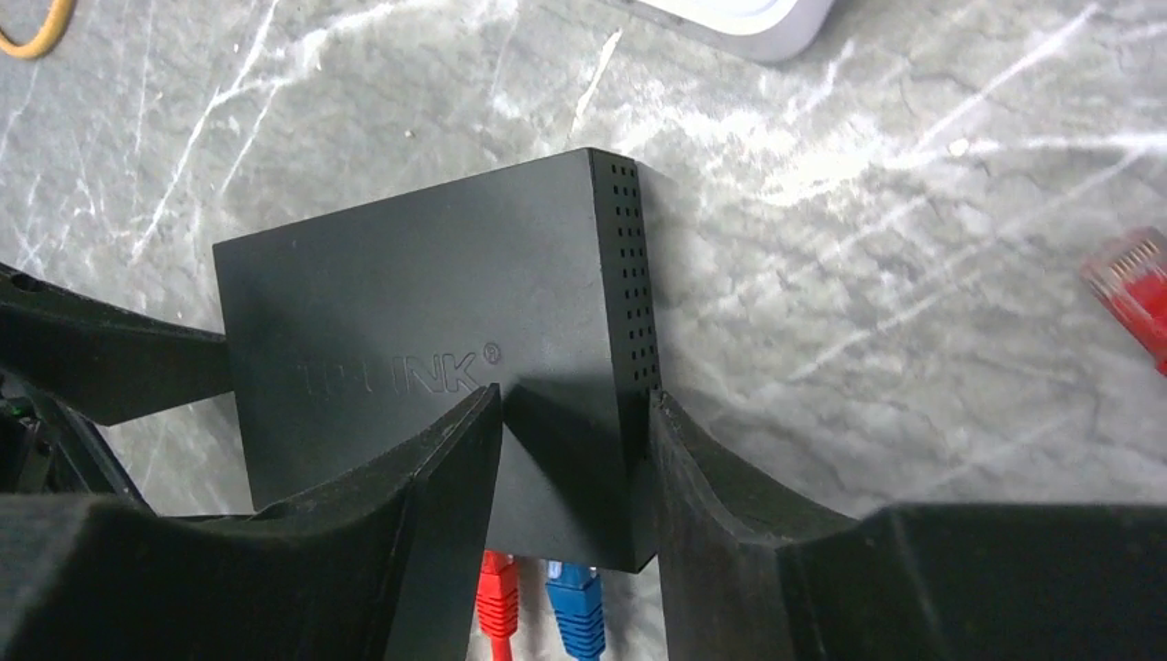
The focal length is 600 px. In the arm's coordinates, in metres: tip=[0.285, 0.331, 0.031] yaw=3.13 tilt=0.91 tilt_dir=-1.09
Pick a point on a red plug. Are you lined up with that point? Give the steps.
Red plug: pixel (496, 599)
Spot straight below the gripper: (571, 402)
Error right in the image ~ -0.032 m
Error up in the image ~ -0.065 m
Image right, in the arm's axes = (cos(yaw), sin(yaw)) = (cos(3.13), sin(3.13)) = (-1.000, 0.012)
Image up, in the arm's axes = (-sin(yaw), cos(yaw)) = (-0.012, -1.000)
Move = error right * image right + error up * image up = -0.032 * (-1.000, 0.012) + (-0.065) * (-0.012, -1.000) = (0.033, 0.065) m
Goal = tip + move = (0.285, 0.331) + (0.033, 0.065) = (0.318, 0.396) m
Length of the move = sqrt(0.033**2 + 0.065**2) = 0.073 m
Lined up (within 0.02 m)? 0.073 >= 0.02, so no
